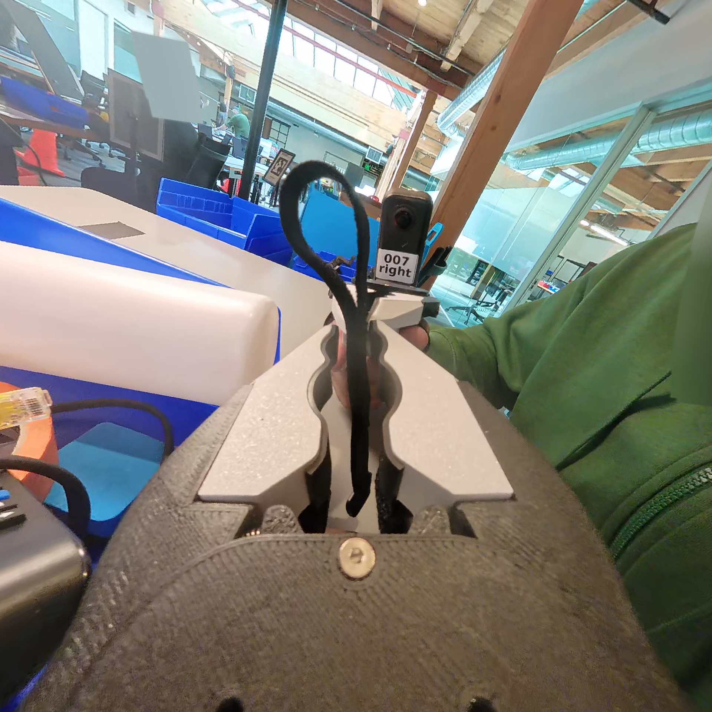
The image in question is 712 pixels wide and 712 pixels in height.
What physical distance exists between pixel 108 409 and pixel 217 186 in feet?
15.97

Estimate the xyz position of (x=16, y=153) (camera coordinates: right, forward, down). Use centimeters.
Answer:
(-324.8, 286.1, -194.1)

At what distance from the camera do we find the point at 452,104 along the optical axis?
4.62 meters

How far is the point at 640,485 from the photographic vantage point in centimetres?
20.0

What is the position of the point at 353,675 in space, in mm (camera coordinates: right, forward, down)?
(0, 39, 42)

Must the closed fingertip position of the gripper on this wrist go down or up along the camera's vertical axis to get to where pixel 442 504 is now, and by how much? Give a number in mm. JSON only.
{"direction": "down", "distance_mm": 47}

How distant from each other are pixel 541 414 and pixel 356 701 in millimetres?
336

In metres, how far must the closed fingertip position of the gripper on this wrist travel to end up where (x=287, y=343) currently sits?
0.25

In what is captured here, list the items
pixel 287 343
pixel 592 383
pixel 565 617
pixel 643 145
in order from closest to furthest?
pixel 565 617, pixel 592 383, pixel 287 343, pixel 643 145

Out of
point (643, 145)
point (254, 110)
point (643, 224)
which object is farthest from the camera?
point (643, 224)

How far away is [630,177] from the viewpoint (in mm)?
3732

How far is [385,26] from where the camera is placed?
13.489 ft

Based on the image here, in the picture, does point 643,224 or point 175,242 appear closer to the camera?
point 175,242

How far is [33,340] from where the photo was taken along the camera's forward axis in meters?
0.15

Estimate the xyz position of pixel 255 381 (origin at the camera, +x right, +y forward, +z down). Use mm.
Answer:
(-32, 95, 8)

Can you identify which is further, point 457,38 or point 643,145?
point 457,38

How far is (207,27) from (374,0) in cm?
266.7

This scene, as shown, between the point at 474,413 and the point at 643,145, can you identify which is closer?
the point at 474,413

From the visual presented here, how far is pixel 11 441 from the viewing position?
15.0cm

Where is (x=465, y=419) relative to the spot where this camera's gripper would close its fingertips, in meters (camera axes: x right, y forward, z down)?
(0.030, -0.071, 0.033)

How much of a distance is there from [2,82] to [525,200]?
4.41 metres

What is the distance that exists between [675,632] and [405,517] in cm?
15.0

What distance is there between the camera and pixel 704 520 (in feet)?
0.54

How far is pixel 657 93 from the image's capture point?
2.15 metres

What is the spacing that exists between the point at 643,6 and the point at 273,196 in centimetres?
331.9

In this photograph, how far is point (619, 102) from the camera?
97.87 inches

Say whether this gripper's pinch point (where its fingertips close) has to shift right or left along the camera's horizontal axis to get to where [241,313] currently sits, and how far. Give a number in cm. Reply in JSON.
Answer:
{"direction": "left", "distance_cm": 6.1}
